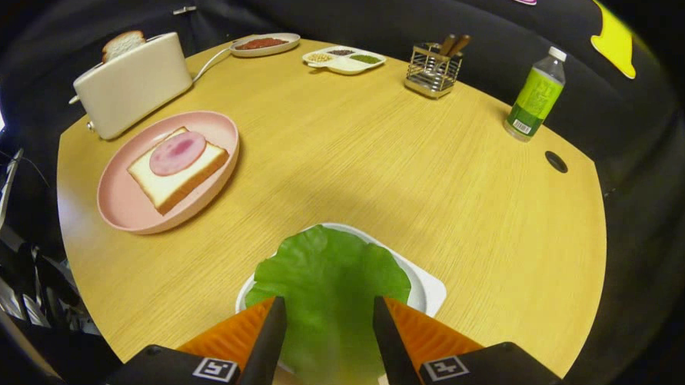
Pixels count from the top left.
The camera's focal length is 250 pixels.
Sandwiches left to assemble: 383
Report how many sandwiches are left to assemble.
383 sandwiches
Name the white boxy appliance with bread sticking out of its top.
It is a toaster.
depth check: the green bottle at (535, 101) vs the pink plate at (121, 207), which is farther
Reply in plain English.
The green bottle is the more distant one.
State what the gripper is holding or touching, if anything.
A green lettuce leaf
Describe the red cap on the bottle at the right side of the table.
The bottle's cap is white, not red.
